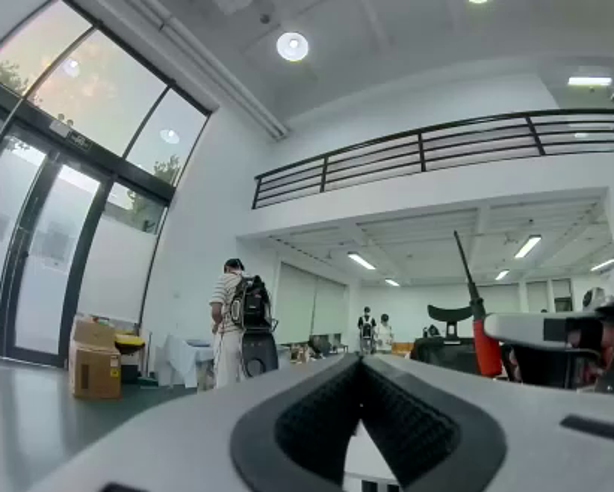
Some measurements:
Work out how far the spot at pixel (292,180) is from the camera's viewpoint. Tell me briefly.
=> Roughly 4.02 metres from the viewpoint.
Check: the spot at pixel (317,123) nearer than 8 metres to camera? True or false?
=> true
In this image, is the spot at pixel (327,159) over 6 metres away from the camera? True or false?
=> false
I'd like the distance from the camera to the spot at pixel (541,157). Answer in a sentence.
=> It's 1.57 metres away.
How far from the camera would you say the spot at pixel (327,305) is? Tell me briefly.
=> 6.94 metres from the camera.
